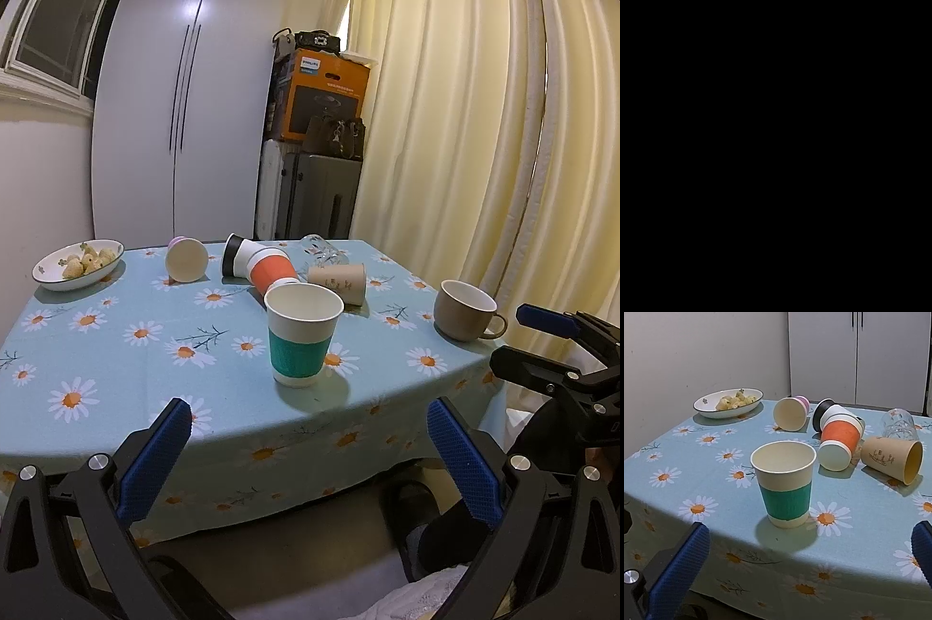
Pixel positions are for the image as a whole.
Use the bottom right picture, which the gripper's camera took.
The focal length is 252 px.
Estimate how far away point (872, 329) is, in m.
1.50
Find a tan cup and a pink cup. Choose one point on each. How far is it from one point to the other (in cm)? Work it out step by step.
Tan cup: at (892, 457), depth ≈ 36.1 cm
Pink cup: at (790, 413), depth ≈ 54.3 cm
Difference across the image ≈ 19.0 cm
Depth difference = 54.3 − 36.1 = 18.2 cm
Straight-line distance = √(difference across the image² + depth difference²) = √(19.0² + 18.2²) = 26.3 cm
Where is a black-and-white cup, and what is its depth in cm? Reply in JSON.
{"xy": [827, 411], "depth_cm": 49.4}
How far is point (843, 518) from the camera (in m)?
0.32
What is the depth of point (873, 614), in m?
0.28
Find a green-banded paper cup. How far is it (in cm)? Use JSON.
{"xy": [784, 483], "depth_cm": 26.5}
